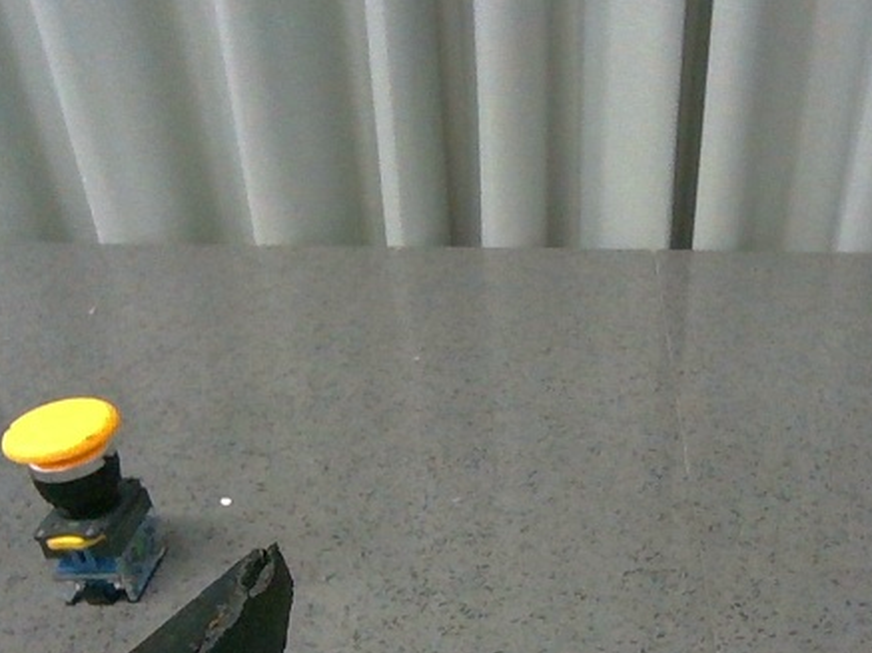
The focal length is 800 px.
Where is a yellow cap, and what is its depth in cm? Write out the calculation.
Location: (62, 434)
Edge pixels: (6, 433), (114, 433)
Span in the image = 114 - 6 = 108 px
True span ≈ 3.7 cm
Depth = focal length · true span / span in the image = 800 · 3.7 / 108 = 27.4 cm
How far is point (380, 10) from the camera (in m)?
0.586
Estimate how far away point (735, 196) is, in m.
0.647
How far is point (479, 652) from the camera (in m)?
0.291
